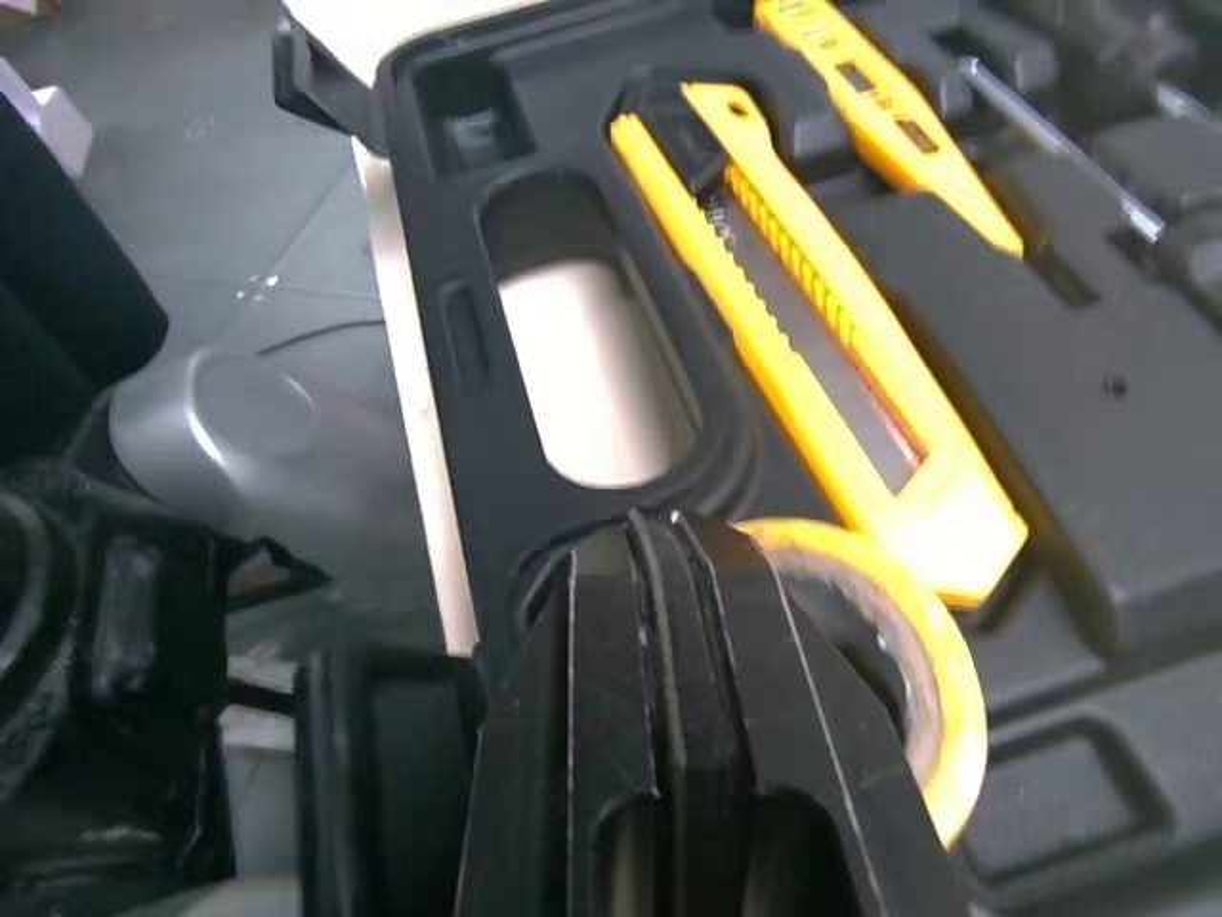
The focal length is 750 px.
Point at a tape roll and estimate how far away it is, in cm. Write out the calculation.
Pixel: (909, 619)
Endpoints: (812, 520), (981, 782)
Size in pixels = √((981 - 812)² + (782 - 520)²) = 312 px
Actual size ≈ 3.6 cm
Distance = focal length × actual size / size in pixels = 750 × 3.6 / 312 = 8.7 cm
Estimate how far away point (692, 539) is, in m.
0.09
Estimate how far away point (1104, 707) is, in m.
0.10
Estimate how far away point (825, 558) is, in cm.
9.5
